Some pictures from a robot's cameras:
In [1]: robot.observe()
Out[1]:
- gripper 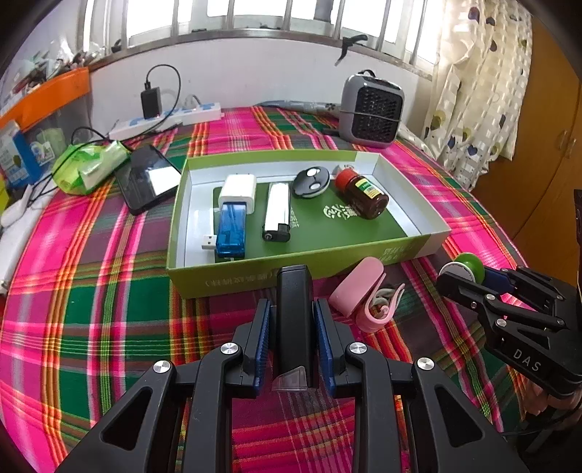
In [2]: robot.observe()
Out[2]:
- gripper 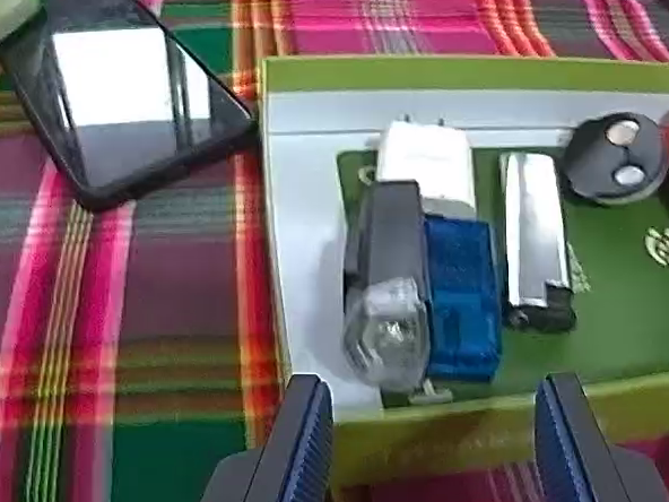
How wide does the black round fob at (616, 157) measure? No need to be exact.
42mm.
